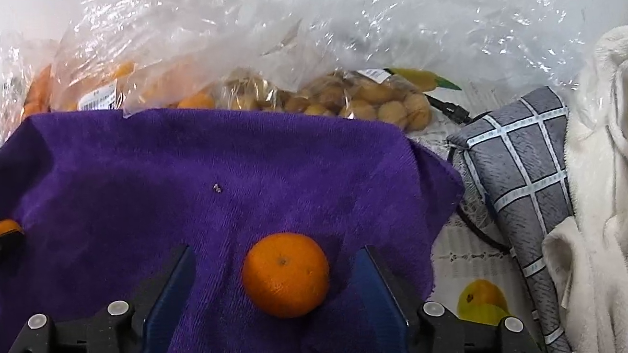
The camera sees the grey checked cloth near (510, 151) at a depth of 139 mm.
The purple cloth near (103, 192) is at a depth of 190 mm.
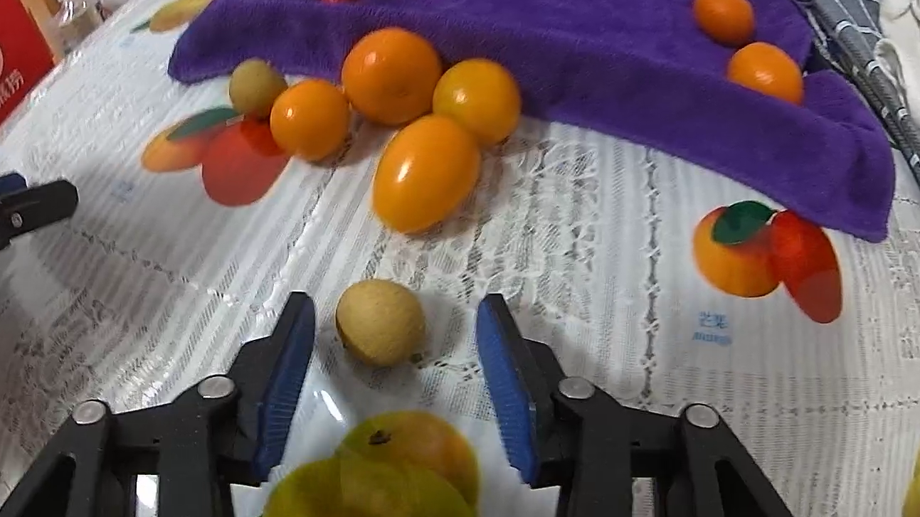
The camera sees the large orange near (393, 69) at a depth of 158 mm.
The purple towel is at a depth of 227 mm.
